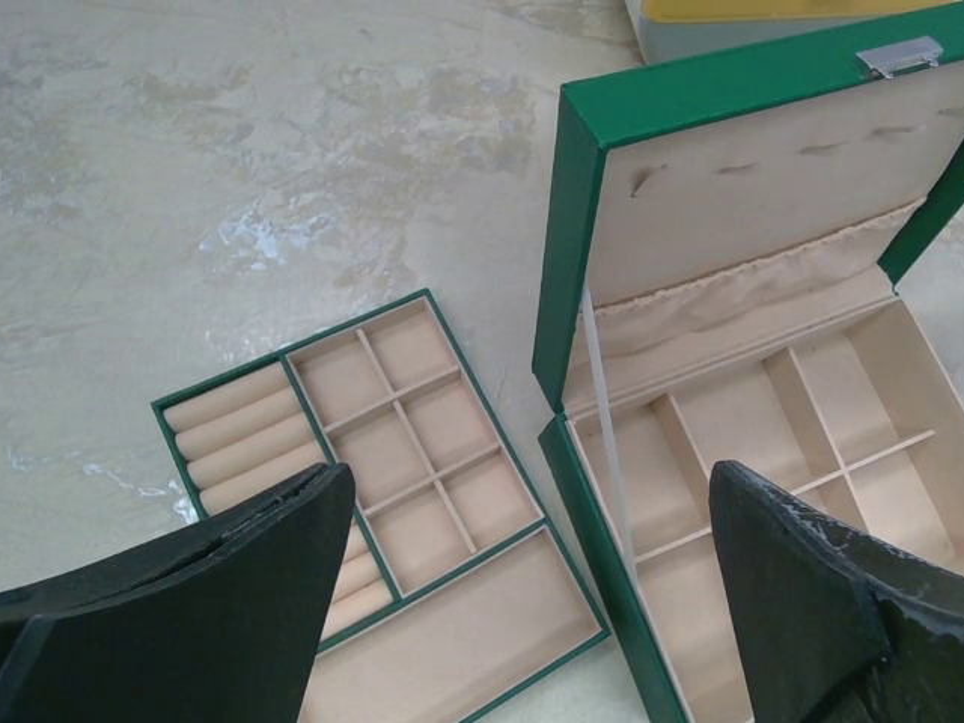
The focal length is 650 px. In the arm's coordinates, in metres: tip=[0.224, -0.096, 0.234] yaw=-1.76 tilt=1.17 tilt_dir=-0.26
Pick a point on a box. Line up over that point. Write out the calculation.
Box: at (771, 164)
Spot straight below the gripper: (477, 544)
Error right in the picture ≈ 0.102 m
Error up in the picture ≈ 0.137 m
Picture right, in the arm's axes = (cos(yaw), sin(yaw)) = (cos(-1.76), sin(-1.76)) = (-0.188, -0.982)
Picture up, in the arm's axes = (-sin(yaw), cos(yaw)) = (0.982, -0.188)
Move = error right × picture right + error up × picture up = 0.102 × (-0.188, -0.982) + 0.137 × (0.982, -0.188) = (0.115, -0.126) m
New position = tip + move = (0.224, -0.096) + (0.115, -0.126) = (0.339, -0.222) m
Length of the move = √(0.115² + (-0.126)²) = 0.171 m
Lined up to begin with (within 0.02 m)? 0.171 ≥ 0.02, so no
